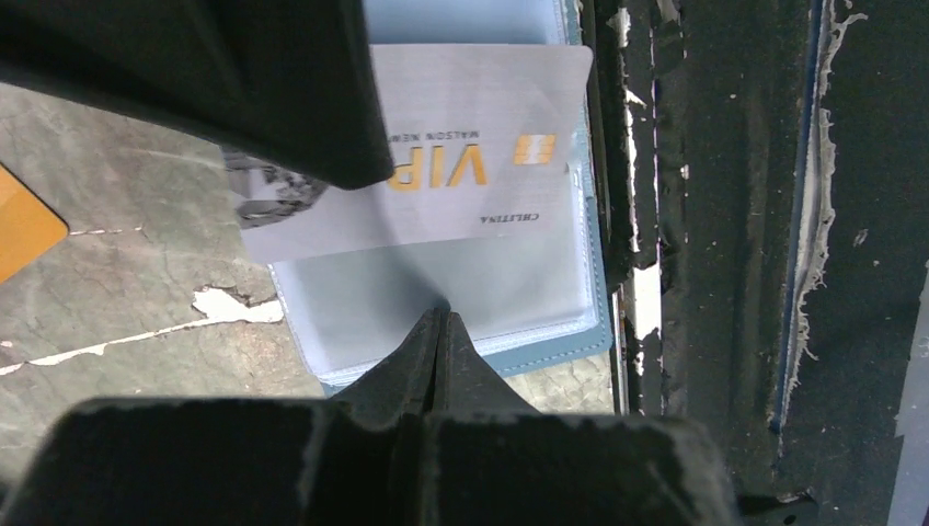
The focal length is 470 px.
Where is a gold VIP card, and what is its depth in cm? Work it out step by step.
Position in the image: (482, 101)
Edge pixels: (401, 45), (423, 241)
Span in the image = √((423 - 401)² + (241 - 45)²) = 197 px
Real span ≈ 4.9 cm
Depth = focal length × real span / span in the image = 470 × 4.9 / 197 = 11.7 cm
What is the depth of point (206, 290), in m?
0.150
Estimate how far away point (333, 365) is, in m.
0.159
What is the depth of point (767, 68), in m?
0.147
